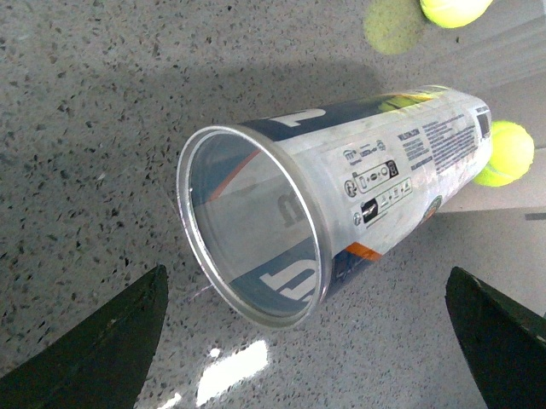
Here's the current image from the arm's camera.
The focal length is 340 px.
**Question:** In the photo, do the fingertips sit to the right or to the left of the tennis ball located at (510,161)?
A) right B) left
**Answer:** B)

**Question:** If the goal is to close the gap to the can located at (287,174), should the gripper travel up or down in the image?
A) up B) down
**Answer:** A)

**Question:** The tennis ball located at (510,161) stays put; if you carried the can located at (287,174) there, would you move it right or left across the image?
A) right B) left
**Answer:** A)

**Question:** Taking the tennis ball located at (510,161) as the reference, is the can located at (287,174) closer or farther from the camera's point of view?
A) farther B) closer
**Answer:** B)

